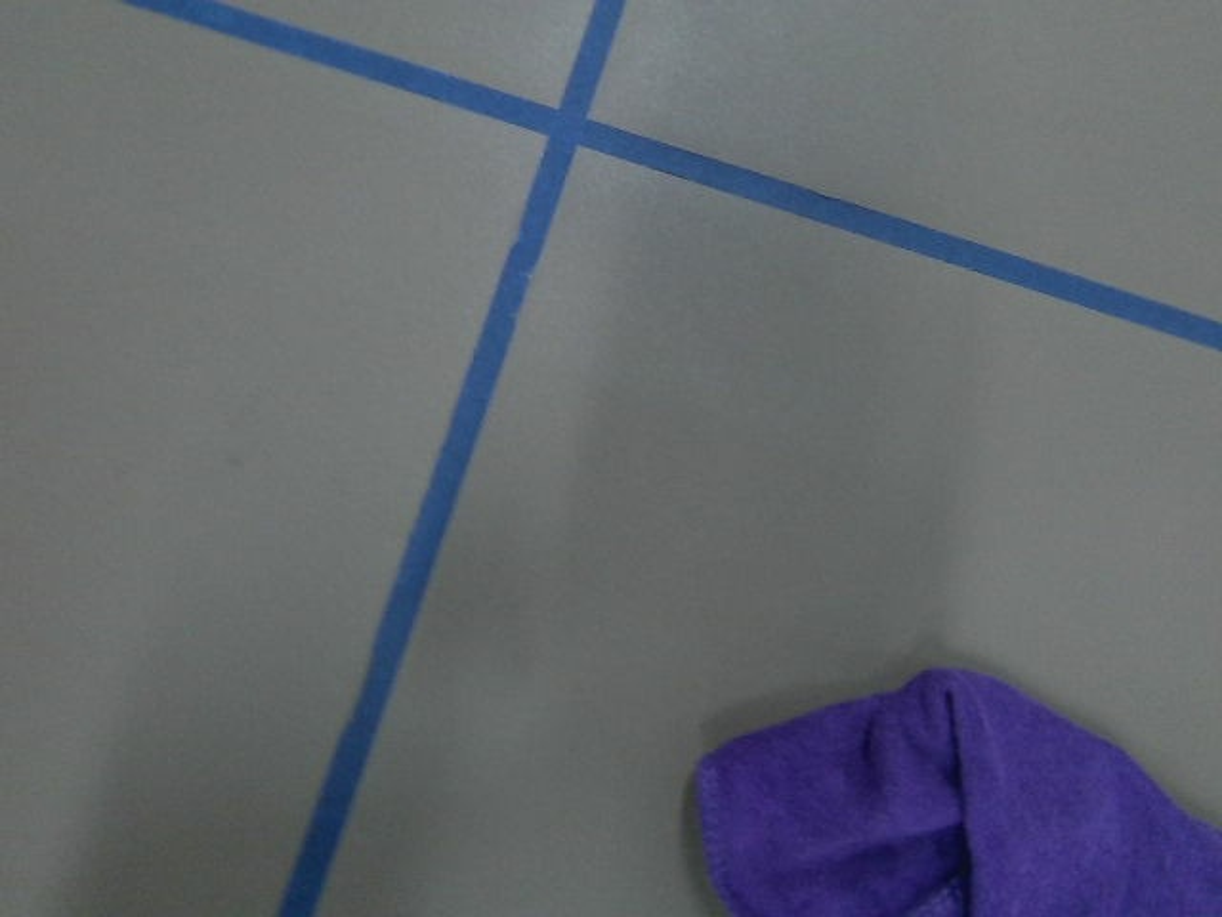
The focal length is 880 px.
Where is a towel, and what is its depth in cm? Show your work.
Location: (944, 797)
Opposite edges: (699, 793), (1163, 793)
Apparent span = 1163 − 699 = 464 px
Actual span ≈ 14.2 cm
Depth = focal length × actual span / apparent span = 880 × 14.2 / 464 = 26.9 cm
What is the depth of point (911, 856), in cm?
26.0
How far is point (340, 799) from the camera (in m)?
0.256
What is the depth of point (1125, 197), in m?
0.308
